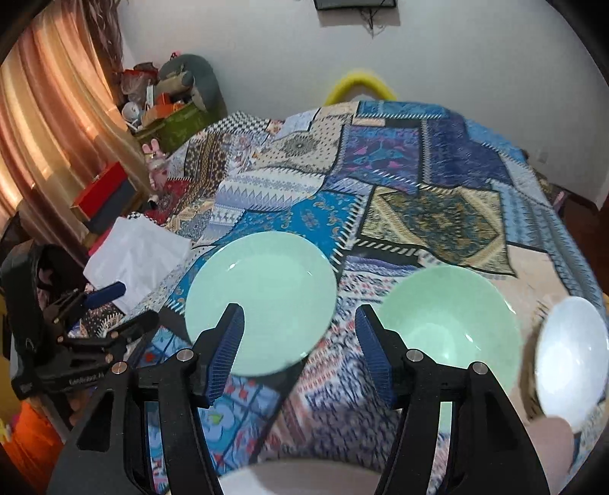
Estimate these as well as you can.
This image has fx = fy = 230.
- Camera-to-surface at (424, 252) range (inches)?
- 10.1 inches
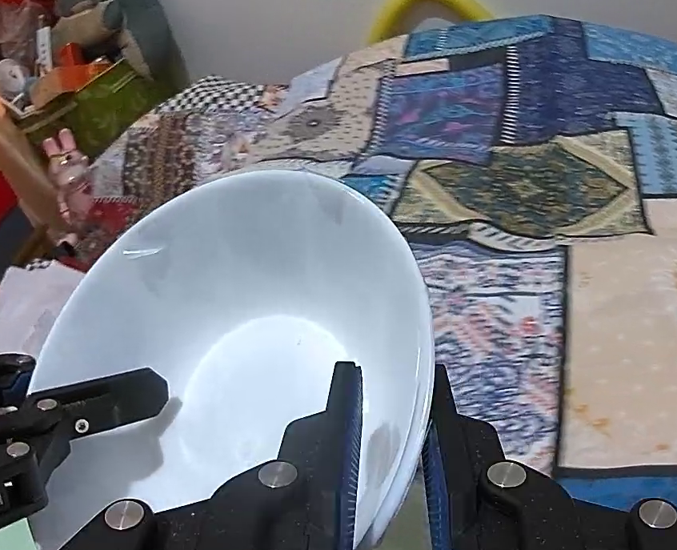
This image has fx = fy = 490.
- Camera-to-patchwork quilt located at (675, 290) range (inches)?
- 11.3 inches
